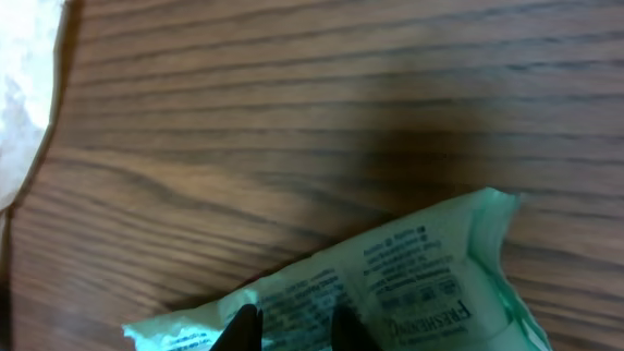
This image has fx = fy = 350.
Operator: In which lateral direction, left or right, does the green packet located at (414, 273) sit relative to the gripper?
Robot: right
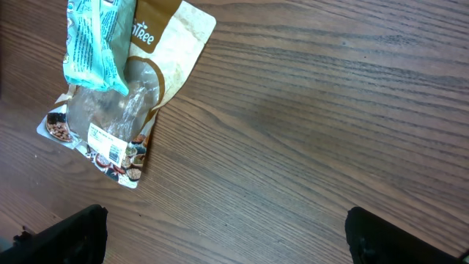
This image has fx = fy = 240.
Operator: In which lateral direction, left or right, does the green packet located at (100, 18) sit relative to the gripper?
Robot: left
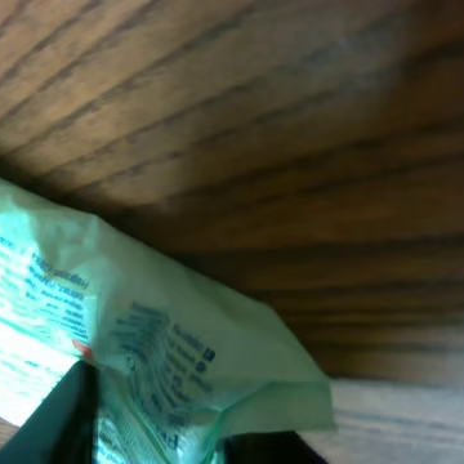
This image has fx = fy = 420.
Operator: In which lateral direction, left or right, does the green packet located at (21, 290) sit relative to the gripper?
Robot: left
